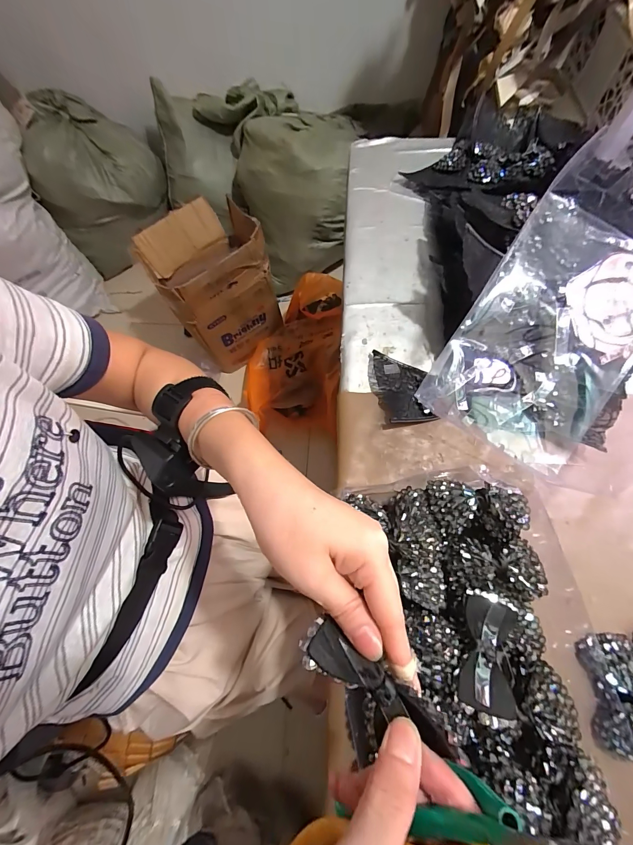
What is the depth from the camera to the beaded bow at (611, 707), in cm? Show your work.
Edges: (604, 633), (604, 749)
True size across the view ≈ 10.6 cm
Apparent size = 749 − 633 = 116 px
Focal length ≈ 320 px
Distance = focal length × true size ÷ apparent size = 320 × 10.6 ÷ 116 = 29.2 cm
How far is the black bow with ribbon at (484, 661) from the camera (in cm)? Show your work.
Edges: (485, 596), (487, 724)
True size across the view ≈ 11.2 cm
Apparent size = √((487 − 485)² + (724 − 596)²) = 128 px
Distance = focal length × true size ÷ apparent size = 320 × 11.2 ÷ 128 = 28.0 cm
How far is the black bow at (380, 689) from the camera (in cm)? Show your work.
Edges: (320, 617), (455, 760)
True size across the view ≈ 10.9 cm
Apparent size = √((455 − 320)² + (760 − 617)²) = 197 px
Distance = focal length × true size ÷ apparent size = 320 × 10.9 ÷ 197 = 17.7 cm
